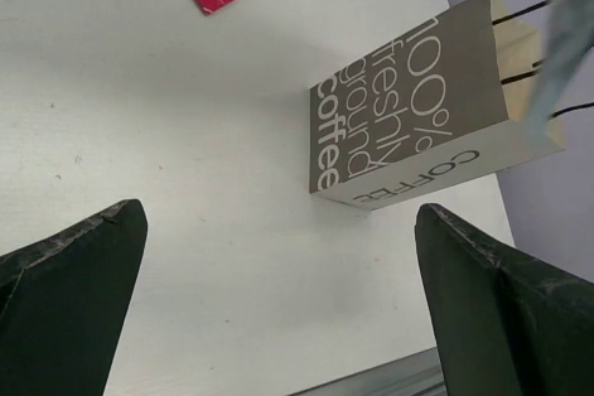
Q1. Find the depth of the bag located at (415, 120). Measure in millimeters. Just the number.
A1. 428

Q2. Give me the width of the bag located at (415, 120), please. Measure in millimeters. Just the number.
A2. 149

Q3. Tell me the actual length of the bag located at (415, 120). Measure in millimeters. Just the number.
A3. 224

